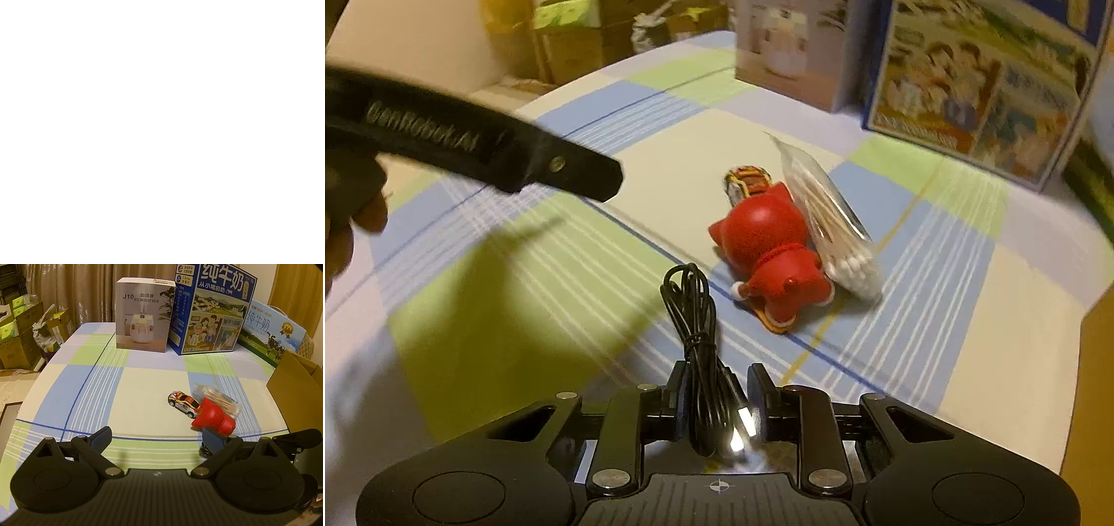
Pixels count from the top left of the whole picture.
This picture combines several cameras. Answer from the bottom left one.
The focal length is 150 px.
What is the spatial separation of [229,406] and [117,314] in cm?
31.4

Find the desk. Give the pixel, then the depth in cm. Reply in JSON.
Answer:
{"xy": [141, 405], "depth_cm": 26.5}

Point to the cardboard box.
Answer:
(292, 393)

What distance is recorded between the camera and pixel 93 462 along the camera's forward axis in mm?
65

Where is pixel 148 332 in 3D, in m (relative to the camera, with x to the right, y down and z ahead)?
(-0.022, -0.147, 0.354)

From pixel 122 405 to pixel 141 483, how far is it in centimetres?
21.5

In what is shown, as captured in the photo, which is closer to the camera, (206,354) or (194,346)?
(194,346)

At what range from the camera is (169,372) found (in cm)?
34.0

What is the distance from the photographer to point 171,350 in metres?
0.408

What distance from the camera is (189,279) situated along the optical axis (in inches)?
10.36

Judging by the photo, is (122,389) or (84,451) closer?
(84,451)

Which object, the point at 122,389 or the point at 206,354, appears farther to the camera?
the point at 206,354

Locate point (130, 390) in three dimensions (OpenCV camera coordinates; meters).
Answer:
(-0.052, -0.003, 0.287)

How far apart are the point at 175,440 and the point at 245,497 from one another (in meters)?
0.188

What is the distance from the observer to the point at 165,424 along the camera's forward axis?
0.242 meters

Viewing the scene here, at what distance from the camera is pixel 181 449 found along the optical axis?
8.41 inches

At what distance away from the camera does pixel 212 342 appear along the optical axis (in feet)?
1.311

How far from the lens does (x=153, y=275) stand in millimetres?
1032

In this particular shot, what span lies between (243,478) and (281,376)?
1.245ft
